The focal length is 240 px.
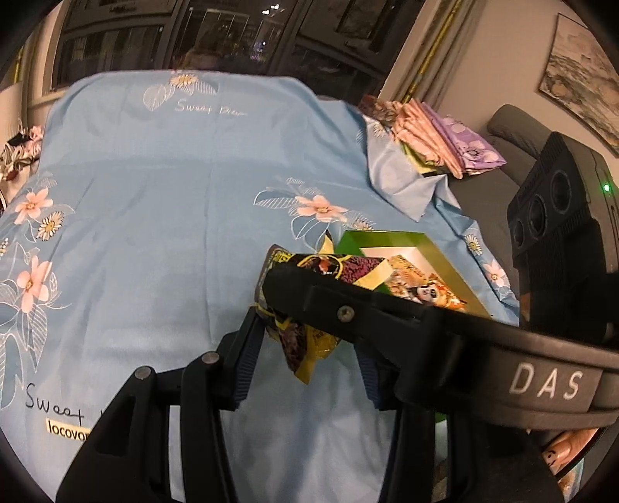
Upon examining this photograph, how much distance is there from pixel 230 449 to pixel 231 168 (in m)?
0.50

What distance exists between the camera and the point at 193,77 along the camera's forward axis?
1.356ft

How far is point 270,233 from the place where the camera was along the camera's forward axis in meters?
0.37

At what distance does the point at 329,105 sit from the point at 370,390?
0.69 m

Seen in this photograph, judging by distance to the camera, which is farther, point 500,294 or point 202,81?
point 500,294

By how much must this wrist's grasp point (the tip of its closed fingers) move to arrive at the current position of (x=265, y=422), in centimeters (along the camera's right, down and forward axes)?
(-4.0, 12.0, 4.4)

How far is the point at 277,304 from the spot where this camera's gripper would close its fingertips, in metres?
0.05

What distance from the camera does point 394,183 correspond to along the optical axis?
2.100 ft

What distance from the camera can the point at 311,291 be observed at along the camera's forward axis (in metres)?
0.08

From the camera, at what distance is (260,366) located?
217mm

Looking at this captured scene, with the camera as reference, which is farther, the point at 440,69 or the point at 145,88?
the point at 440,69

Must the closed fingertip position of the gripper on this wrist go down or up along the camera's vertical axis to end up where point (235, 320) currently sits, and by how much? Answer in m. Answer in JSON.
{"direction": "down", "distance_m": 0.039}

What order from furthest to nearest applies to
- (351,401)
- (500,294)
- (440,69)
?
(440,69), (500,294), (351,401)

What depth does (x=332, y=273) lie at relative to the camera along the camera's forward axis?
4.15 inches

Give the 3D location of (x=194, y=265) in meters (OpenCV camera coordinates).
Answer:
(-0.147, 0.016, 0.277)

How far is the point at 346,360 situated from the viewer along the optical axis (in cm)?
25.2

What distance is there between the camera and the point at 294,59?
94.0 centimetres

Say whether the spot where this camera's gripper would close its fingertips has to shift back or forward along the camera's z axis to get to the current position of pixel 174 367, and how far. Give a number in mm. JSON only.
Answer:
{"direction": "forward", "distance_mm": 51}

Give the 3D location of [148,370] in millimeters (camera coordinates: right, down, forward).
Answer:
(-59, 43, 64)

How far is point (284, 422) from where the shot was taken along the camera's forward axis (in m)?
0.18

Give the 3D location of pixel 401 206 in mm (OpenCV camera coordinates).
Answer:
(258, -134, 630)

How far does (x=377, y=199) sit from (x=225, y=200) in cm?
41.5

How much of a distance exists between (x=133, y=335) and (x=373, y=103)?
2.613 ft

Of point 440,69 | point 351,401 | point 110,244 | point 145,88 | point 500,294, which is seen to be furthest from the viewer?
point 440,69

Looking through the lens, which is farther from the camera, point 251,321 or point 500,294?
point 500,294

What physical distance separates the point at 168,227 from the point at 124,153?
28.8 cm

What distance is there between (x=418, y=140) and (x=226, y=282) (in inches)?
28.40
